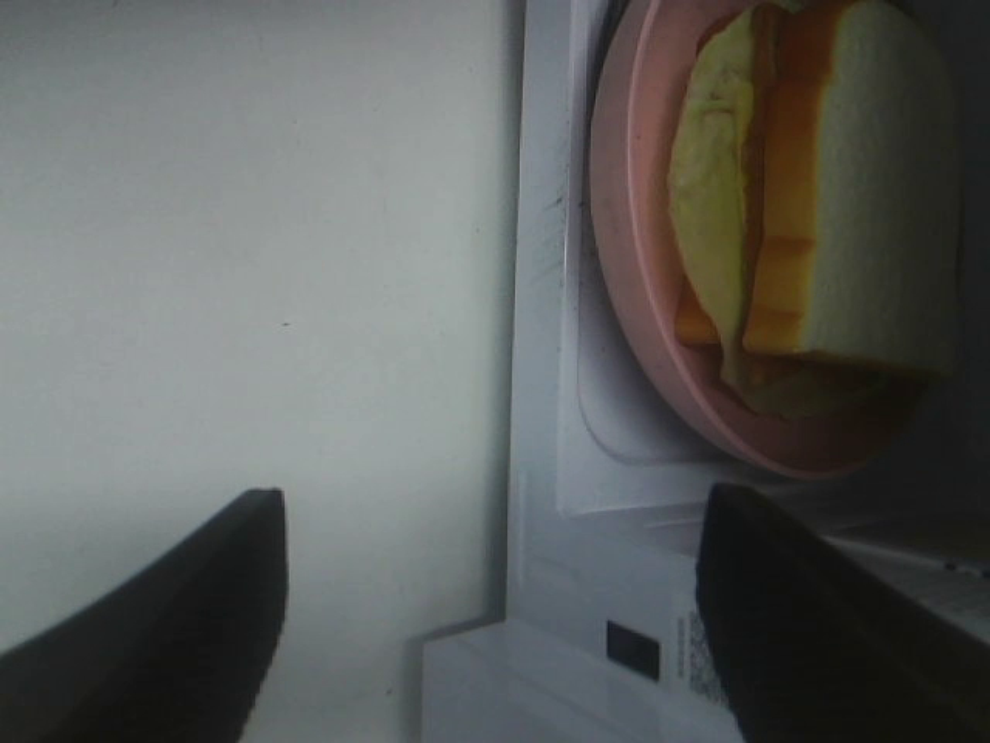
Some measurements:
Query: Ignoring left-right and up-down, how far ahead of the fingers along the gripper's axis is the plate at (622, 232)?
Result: 124 mm
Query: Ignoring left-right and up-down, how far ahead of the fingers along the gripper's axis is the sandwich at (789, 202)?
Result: 159 mm
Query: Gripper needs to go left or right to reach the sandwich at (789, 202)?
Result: right
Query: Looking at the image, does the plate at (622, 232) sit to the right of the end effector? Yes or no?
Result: yes
